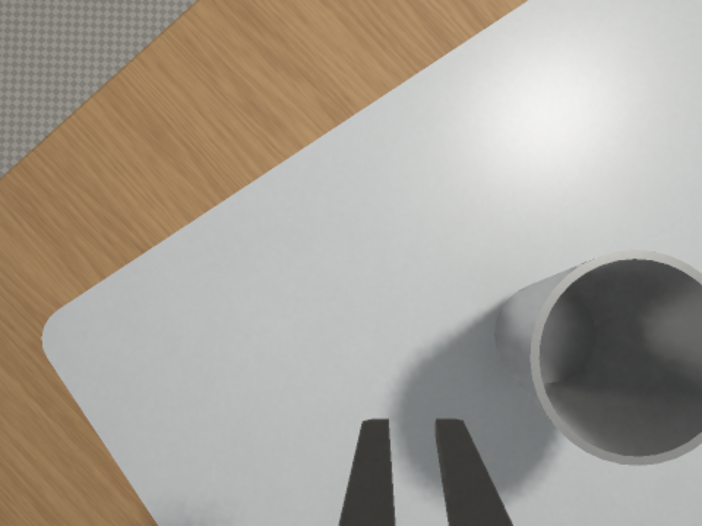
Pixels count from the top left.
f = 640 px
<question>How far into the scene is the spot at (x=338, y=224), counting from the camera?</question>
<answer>About 30.4cm.</answer>
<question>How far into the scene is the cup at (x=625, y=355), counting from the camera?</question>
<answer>About 27.5cm.</answer>
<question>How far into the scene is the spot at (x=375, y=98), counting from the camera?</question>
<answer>About 30.7cm.</answer>
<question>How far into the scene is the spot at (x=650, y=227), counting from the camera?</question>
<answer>About 30.7cm.</answer>
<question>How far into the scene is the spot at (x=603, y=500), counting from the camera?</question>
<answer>About 30.3cm.</answer>
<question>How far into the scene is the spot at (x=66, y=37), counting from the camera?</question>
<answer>About 115.5cm.</answer>
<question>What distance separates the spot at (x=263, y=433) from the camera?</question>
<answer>About 30.1cm.</answer>
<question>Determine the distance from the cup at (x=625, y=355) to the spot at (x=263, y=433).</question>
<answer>About 16.7cm.</answer>
